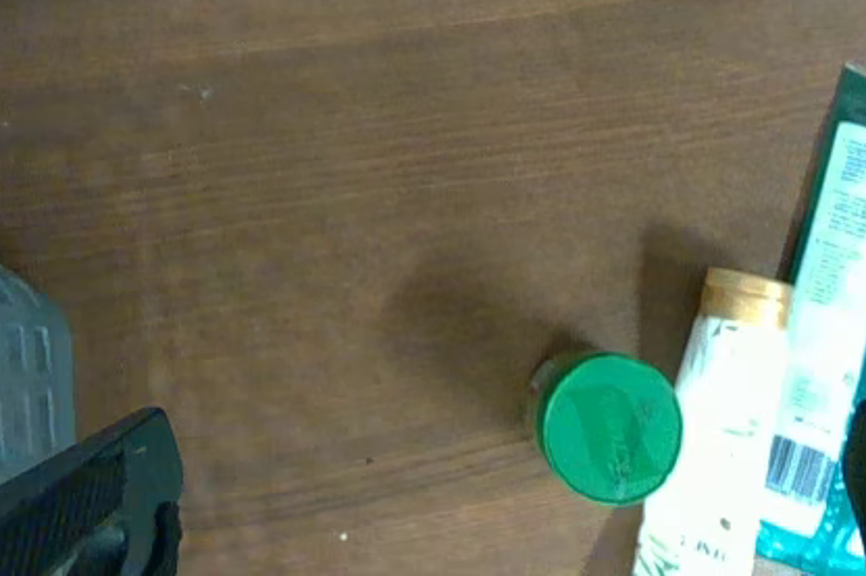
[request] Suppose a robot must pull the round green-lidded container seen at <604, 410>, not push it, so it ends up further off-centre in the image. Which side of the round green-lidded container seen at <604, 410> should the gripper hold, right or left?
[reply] Right.
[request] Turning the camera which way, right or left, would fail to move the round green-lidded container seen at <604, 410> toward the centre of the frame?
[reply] Left.
